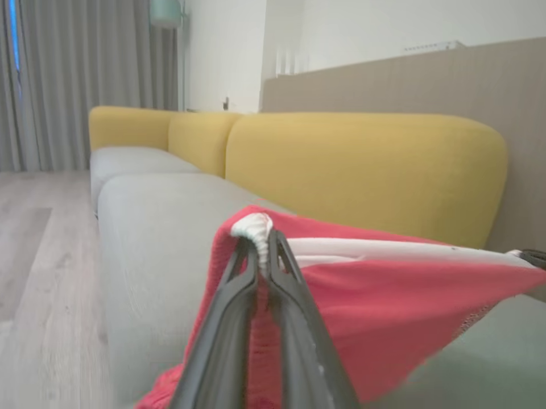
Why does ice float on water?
Ice floats because it is less dense than liquid water.
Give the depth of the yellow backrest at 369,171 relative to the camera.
74.5 centimeters
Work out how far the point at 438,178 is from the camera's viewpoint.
61.7 centimeters
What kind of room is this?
A living room with a sofa
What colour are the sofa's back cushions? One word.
Yellow
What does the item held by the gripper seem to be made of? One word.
Fabric
